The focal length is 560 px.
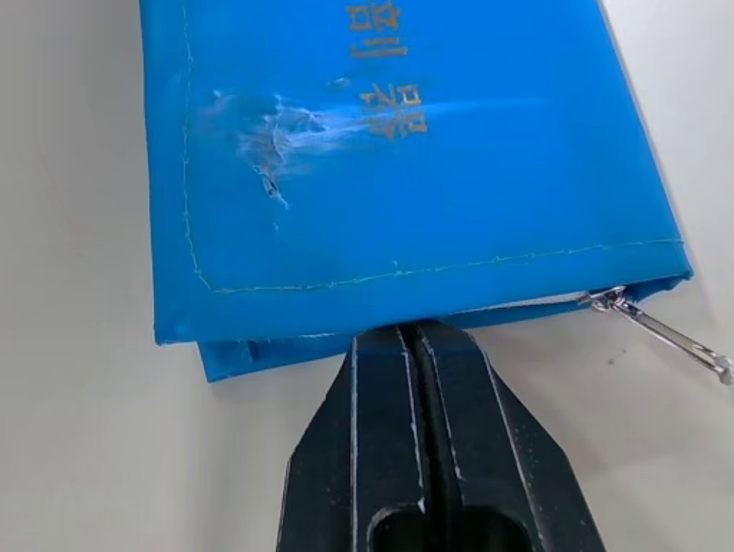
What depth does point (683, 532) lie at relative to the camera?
98 millimetres

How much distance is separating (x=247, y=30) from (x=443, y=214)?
5.2 cm

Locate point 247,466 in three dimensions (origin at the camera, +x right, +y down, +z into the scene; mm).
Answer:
(-21, 33, 97)

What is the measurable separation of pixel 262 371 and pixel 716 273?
89 millimetres

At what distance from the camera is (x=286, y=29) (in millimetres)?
109

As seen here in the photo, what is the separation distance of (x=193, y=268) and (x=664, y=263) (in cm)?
8.0

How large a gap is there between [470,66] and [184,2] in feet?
0.187

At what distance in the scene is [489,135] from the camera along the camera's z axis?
4.13 inches

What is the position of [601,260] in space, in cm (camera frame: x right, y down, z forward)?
(4.0, -0.3, 9.7)

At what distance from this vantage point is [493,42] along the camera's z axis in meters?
0.112

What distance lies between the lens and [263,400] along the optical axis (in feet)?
0.326

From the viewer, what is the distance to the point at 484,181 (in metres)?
0.101

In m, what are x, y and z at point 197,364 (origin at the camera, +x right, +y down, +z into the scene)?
(-0.031, 0.016, 0.101)

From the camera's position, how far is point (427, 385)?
7.9cm

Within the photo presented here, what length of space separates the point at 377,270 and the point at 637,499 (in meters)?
0.062

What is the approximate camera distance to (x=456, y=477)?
60 millimetres

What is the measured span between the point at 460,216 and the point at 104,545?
0.276 ft

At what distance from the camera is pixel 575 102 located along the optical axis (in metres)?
0.110
